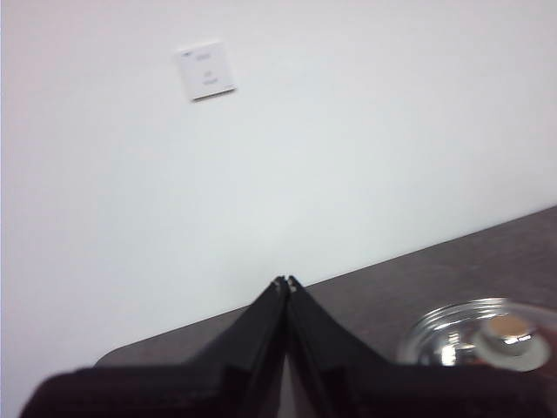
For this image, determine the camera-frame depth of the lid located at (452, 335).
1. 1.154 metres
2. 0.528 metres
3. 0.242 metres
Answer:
2
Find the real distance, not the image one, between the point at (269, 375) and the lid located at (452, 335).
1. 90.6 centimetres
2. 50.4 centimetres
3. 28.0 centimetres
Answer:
2
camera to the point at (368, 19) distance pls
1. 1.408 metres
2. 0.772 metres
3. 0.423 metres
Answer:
2
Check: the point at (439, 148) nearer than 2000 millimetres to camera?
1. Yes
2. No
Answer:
1
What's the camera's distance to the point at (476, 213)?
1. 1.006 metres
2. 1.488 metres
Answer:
1
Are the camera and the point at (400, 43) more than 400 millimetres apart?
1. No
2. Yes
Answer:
2
